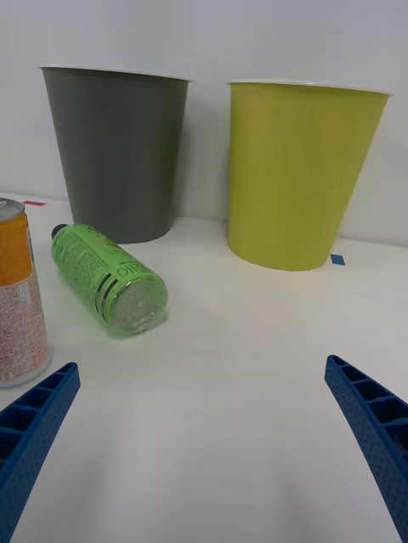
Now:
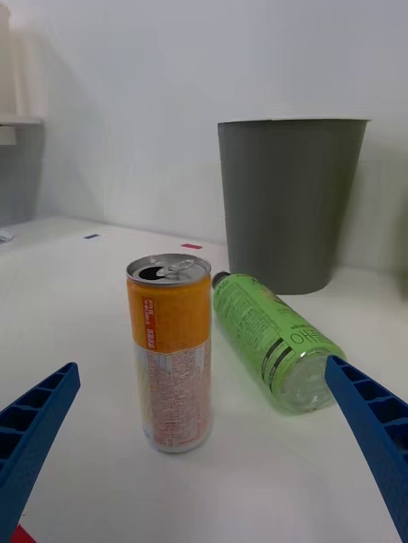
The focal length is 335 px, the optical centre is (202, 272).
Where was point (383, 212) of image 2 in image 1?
[211, 167]
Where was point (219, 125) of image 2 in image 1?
[44, 69]
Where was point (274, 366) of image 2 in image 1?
[103, 297]
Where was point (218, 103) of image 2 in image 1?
[46, 43]
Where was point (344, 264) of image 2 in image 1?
[183, 215]
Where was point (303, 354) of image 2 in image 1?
[127, 283]
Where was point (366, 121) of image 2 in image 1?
[188, 82]
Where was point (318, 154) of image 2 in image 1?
[144, 109]
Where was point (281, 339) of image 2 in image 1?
[109, 274]
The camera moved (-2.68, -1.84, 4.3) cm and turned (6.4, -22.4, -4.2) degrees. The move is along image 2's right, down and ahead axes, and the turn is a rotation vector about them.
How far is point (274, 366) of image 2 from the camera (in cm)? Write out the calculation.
In image 1: (103, 297)
Lens distortion: small
Corrected for the turn = (103, 297) rotated by (-6.4, 22.4, 4.2) degrees = (234, 331)
Parallax in x = 234 - 274 = -40 px
Pixels from centre = 234 - 202 = 32 px
Depth = (focal length * move right - pixels from centre * move ahead) / parallax = (335 * (-2.68) - 32 * 4.3) / (-40) = (-897.8 - 137.6) / (-40) = -1035.4 / (-40) = 25.9 cm
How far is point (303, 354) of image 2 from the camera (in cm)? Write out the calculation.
In image 1: (127, 283)
Lens distortion: small
Corrected for the turn = (127, 283) rotated by (-6.4, 22.4, 4.2) degrees = (258, 320)
Parallax in x = 258 - 303 = -45 px
Pixels from centre = 258 - 202 = 56 px
Depth = (focal length * move right - pixels from centre * move ahead) / parallax = (335 * (-2.68) - 56 * 4.3) / (-45) = (-897.8 - 240.8) / (-45) = -1138.6 / (-45) = 25.3 cm
